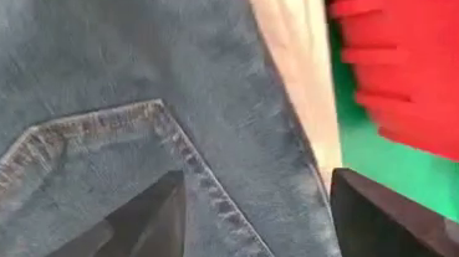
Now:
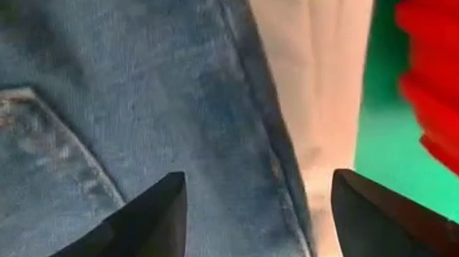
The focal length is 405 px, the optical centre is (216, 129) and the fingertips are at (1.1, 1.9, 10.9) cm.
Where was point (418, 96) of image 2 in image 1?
[371, 99]
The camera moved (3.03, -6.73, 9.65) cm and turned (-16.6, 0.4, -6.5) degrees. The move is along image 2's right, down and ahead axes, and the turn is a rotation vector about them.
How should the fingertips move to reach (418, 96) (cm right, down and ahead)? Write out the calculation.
Match in image 1: (371, 99)
Lens distortion: small
With the camera's turn undone = (371, 99) rotated by (16.6, -0.4, 6.5) degrees = (386, -5)
Shift in y = -5 - 96 = -101 px
Pixels from centre = -5 - 129 = -134 px
Depth = (focal length * move down - pixels from centre * move ahead) / shift = (405 * (-6.73) - (-134) * 9.65) / (-101) = (-2725.65 - (-1293.1)) / (-101) = -1432.55 / (-101) = 14.2 cm
Right of the camera = (x - centre x) * depth / focal length = (418 - 216) * 14.2 / 405 = 7.1 cm
Down from the camera = (y - centre y) * depth / focal length = (96 - 129) * 14.2 / 405 = -1.2 cm
From the fingertips = (right, down, depth) - fingertips = (7.1, -1.2, 14.2) - (1.1, 1.9, 10.9) = (6.0, -3.1, 3.3) cm
Between the fingers? no
